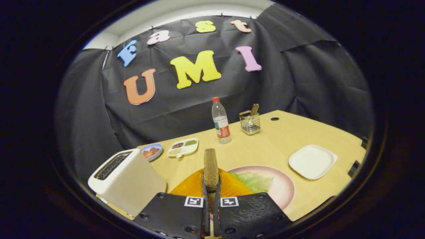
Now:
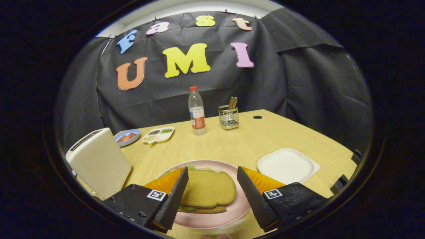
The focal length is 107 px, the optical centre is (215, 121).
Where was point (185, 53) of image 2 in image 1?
[194, 62]
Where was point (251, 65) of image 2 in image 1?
[259, 68]
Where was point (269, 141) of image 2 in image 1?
[292, 140]
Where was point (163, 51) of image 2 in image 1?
[171, 62]
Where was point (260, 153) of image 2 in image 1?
[287, 153]
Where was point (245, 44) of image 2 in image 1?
[249, 47]
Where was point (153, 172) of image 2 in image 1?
hidden
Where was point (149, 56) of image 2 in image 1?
[157, 67]
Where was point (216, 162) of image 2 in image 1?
[255, 166]
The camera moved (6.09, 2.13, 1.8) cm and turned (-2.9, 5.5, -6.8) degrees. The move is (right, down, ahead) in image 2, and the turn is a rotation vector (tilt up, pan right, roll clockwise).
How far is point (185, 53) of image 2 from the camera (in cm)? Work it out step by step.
Match in image 1: (194, 62)
Lens distortion: too large to triangulate
Depth by eye ≈ 66.5 cm
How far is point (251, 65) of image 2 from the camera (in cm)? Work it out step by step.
Match in image 1: (259, 68)
Lens distortion: too large to triangulate
Depth by eye ≈ 77.8 cm
